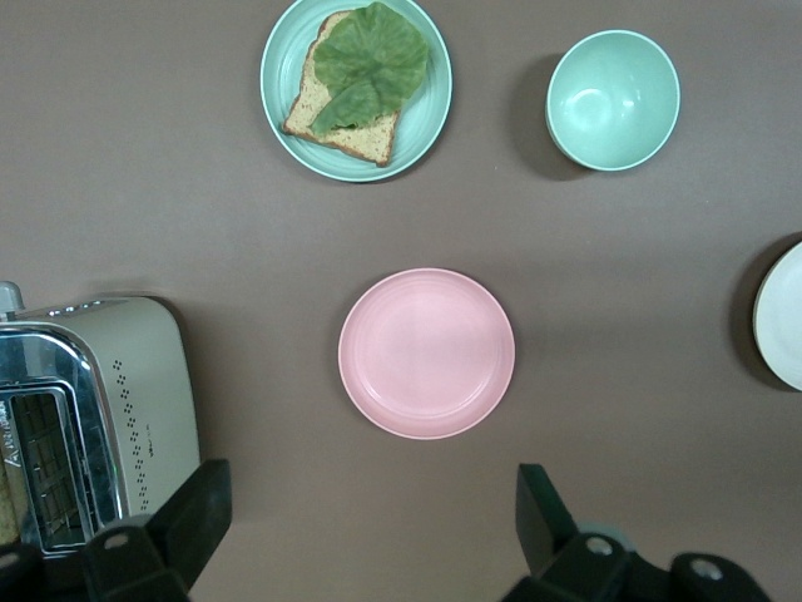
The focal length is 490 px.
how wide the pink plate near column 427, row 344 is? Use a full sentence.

To fit around the pink plate near column 427, row 344, the fingers should spread 20.0 cm.

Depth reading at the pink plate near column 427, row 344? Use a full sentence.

From the lens, the pink plate near column 427, row 344 is about 56.3 cm away.

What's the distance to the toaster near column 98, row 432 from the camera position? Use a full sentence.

In camera coordinates, the toaster near column 98, row 432 has a depth of 39.0 cm.

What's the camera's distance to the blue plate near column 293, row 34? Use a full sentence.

The camera depth at the blue plate near column 293, row 34 is 50.5 cm.

